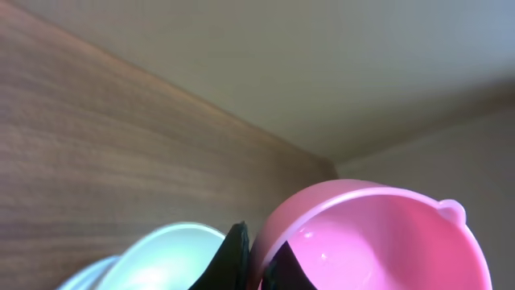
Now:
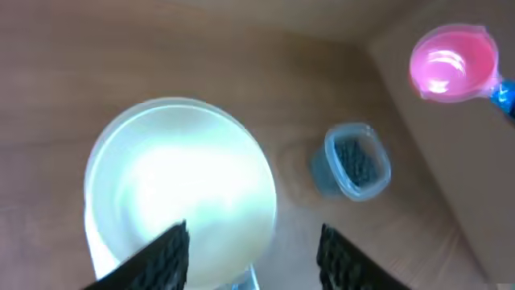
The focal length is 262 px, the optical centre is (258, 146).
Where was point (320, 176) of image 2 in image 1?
out of view
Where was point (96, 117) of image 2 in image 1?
[77, 200]
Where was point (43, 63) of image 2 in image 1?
[41, 123]
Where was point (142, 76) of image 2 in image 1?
[142, 158]
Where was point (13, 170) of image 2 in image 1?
out of view
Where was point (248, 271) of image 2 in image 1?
out of view
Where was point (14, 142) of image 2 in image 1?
out of view
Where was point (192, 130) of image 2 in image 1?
[192, 250]
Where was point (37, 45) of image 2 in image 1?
[43, 102]
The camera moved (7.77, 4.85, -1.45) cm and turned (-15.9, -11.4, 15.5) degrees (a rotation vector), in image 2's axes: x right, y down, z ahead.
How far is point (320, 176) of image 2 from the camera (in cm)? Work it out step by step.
Same point in image 1: out of view, so can't triangulate
Depth by eye ≈ 45.0 cm
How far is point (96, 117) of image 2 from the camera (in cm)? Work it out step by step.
Same point in image 1: (77, 200)
Lens distortion: small
Corrected for the turn = (77, 200) rotated by (15.9, 11.4, -15.5) degrees = (159, 159)
Parallax in x = 159 − 96 = 63 px
Pixels from centre = 159 − 258 = -99 px
Depth = (focal length × move right − pixels from centre × move ahead) / parallax = (262 × 7.77 − (-99) × (-1.45)) / 63 = (2035.74 − 143.55) / 63 = 1892.19 / 63 = 30.0 cm
